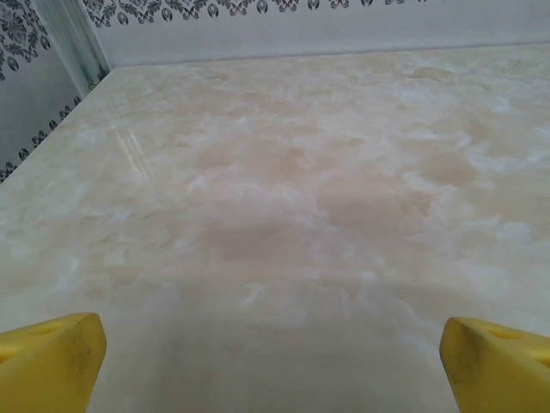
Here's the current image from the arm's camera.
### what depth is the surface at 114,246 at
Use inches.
8.5

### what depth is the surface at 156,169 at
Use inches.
10.5

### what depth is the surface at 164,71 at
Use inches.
15.8

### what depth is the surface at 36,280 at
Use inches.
8.0

